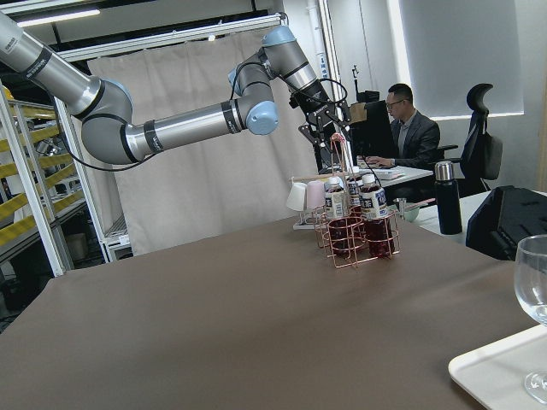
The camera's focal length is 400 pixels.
Operator: Along the optical axis, what's the offset from the spot at pixel <93, 341> to the spot at pixel <387, 131>?
A) 293.7 centimeters
B) 134.6 centimeters
C) 61.7 centimeters
D) 640.7 centimeters
Robot: B) 134.6 centimeters
Operator: What distance separates the spot at pixel <312, 75> from the camera?
A) 100.2 centimeters
B) 55.7 centimeters
Robot: A) 100.2 centimeters
Operator: Distance from the spot at pixel <204, 55> to the spot at pixel <387, 131>?
A) 236.1 centimeters
B) 107.7 centimeters
C) 517.8 centimeters
Robot: B) 107.7 centimeters
Operator: The spot at pixel <479, 231> and the spot at pixel <208, 328>: distance?
A) 25.6 centimeters
B) 69.3 centimeters
C) 42.1 centimeters
D) 113.9 centimeters
Robot: B) 69.3 centimeters
Operator: camera to the spot at pixel <208, 328> distance pls
A) 84.1 centimeters
B) 49.3 centimeters
Robot: A) 84.1 centimeters
Operator: Which object, the spot at pixel <204, 55> or the spot at pixel <105, 319>, has more distance to the camera?
A) the spot at pixel <105, 319>
B) the spot at pixel <204, 55>
Robot: B) the spot at pixel <204, 55>
